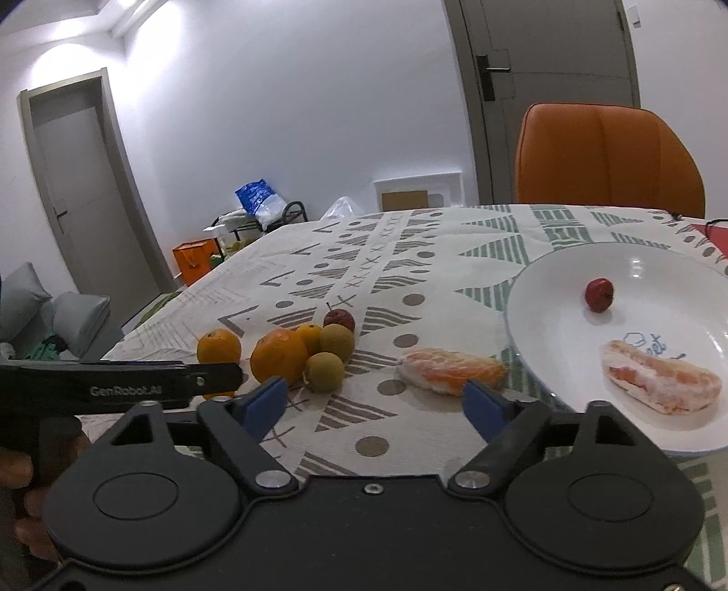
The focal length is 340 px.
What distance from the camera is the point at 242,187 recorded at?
1.837 metres

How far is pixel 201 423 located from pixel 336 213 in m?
1.713

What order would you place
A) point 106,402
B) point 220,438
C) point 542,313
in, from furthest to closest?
point 542,313
point 106,402
point 220,438

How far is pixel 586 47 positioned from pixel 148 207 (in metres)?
3.134

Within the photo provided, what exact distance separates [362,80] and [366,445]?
1767 mm

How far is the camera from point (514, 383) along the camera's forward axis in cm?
19.3

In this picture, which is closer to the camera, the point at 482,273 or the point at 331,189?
the point at 482,273

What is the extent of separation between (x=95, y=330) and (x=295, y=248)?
1.354 m

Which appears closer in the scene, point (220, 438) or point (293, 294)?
point (220, 438)

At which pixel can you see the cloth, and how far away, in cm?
[425,424], 18.7 cm

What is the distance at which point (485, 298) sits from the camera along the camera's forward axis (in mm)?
277

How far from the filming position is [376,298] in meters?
0.305

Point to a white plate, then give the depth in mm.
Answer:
(560, 337), 209 mm

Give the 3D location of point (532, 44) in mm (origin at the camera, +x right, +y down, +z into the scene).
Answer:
(737, -1191, 1110)

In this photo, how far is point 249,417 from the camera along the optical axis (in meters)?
0.097

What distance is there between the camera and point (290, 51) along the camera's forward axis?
1.464 m

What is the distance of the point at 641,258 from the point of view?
0.726ft

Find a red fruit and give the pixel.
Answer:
(599,294)

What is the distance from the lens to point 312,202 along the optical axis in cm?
194.8

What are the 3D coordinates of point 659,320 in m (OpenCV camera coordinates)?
(0.220, 0.016, 0.193)
